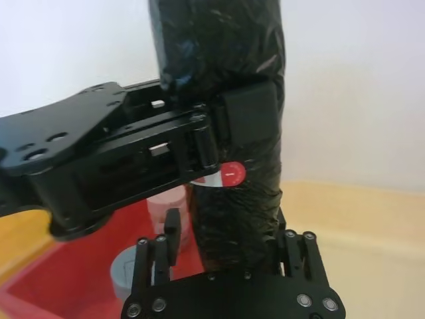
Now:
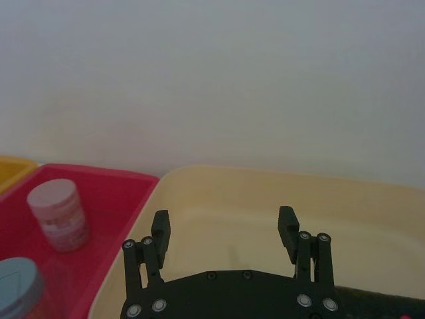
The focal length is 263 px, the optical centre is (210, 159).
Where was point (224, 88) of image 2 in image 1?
[331, 103]
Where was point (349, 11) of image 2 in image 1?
out of view
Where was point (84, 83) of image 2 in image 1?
hidden
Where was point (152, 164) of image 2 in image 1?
hidden
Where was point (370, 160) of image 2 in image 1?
out of view
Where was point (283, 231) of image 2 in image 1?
on the gripper
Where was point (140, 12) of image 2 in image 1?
hidden
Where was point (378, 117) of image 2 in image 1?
out of view
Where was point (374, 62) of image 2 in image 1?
out of view
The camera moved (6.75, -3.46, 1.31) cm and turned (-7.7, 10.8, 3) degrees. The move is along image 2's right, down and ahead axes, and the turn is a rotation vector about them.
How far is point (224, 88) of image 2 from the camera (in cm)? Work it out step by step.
Same point in image 1: (331, 103)
Lens distortion: small
Without the rotation = (331, 103) rotated by (7.7, -10.8, -3) degrees = (275, 65)
Parallax in x = 275 - 224 = 51 px
Pixels from centre = 275 - 210 = 65 px
Depth = (focal length · move right - pixels from centre · move ahead) / parallax = (263 · 6.75 - 65 · 1.31) / 51 = (1775.25 - 85.15) / 51 = 1690.1 / 51 = 33.1 cm
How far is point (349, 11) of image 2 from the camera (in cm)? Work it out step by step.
Same point in image 1: out of view, so can't triangulate
Estimated depth ≈ 25.4 cm
